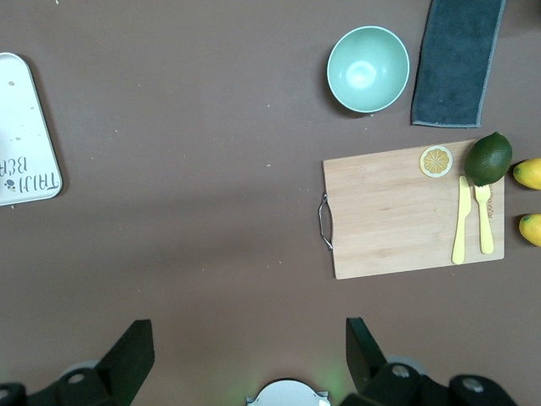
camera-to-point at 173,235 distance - 26 inches
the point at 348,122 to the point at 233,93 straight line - 8 inches
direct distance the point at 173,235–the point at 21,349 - 17 inches
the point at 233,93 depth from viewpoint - 23 inches
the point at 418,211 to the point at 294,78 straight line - 13 inches
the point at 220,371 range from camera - 28 inches
